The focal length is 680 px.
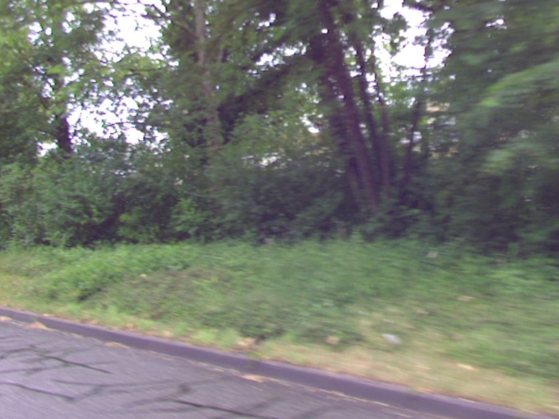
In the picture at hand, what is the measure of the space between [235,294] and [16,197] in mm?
11310

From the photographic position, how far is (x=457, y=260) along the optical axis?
8283 millimetres

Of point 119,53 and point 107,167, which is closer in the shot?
point 119,53

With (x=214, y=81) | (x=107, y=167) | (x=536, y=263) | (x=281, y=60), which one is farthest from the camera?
(x=281, y=60)

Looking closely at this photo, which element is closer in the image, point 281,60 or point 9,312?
point 9,312

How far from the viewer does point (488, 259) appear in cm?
828

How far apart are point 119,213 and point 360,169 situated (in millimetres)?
8009

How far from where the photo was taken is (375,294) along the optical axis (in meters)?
7.92

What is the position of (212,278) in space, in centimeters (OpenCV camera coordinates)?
(-93, 97, 1003)

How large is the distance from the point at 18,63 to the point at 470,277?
15569 millimetres

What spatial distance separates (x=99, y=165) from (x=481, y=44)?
13.2 metres

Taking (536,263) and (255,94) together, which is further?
(255,94)

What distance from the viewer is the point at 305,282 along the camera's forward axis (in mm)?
7543

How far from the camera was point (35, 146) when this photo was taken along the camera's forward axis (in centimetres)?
2088

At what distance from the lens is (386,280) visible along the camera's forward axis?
8.08 m

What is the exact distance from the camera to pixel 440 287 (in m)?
7.80

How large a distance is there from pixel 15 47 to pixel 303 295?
13.0 m

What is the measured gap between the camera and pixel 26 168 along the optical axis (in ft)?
60.2

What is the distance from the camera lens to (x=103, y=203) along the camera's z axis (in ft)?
55.0

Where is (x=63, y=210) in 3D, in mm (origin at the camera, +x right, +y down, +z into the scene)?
(-4919, 17, 16426)

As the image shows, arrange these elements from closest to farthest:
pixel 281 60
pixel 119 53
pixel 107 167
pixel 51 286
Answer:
pixel 51 286 → pixel 119 53 → pixel 107 167 → pixel 281 60

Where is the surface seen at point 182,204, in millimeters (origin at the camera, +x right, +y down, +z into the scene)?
(-2208, -116, 16258)

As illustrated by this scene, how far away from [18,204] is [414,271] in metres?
13.1
